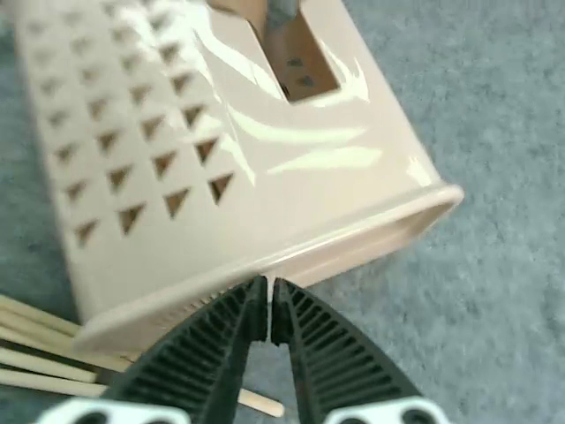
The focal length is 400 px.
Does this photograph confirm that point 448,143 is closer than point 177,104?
No

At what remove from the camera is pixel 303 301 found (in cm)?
11.3

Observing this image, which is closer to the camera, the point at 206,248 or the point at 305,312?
the point at 305,312

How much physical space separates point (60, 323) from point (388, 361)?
0.16 metres

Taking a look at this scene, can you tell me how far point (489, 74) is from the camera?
9.92 inches

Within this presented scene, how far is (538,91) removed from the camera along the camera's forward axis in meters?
0.25

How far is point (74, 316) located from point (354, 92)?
161 mm

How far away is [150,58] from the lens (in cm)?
15.6

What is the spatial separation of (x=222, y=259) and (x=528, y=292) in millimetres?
158

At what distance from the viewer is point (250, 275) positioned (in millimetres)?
132

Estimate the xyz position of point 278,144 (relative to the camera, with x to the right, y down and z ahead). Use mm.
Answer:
(-5, -25, 145)

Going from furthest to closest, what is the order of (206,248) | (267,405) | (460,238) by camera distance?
(460,238) → (267,405) → (206,248)

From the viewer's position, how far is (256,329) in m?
0.12

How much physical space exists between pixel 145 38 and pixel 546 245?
21.6cm

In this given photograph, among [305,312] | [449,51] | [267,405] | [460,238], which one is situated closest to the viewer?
[305,312]

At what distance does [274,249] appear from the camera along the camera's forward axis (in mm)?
131

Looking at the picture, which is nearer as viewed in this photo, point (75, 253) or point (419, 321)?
point (75, 253)

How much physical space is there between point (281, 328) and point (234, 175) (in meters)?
0.06

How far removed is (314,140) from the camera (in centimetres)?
14.7

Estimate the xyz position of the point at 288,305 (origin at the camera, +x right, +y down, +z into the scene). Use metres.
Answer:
(-0.001, 0.026, 0.112)

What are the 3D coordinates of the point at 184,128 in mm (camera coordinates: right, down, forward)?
(-40, -31, 145)

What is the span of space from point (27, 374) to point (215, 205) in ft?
0.40

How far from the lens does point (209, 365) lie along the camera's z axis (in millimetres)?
90
